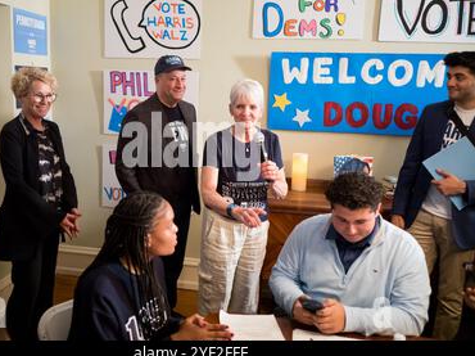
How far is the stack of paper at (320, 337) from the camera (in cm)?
128.1
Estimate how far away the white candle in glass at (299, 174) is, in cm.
273.6
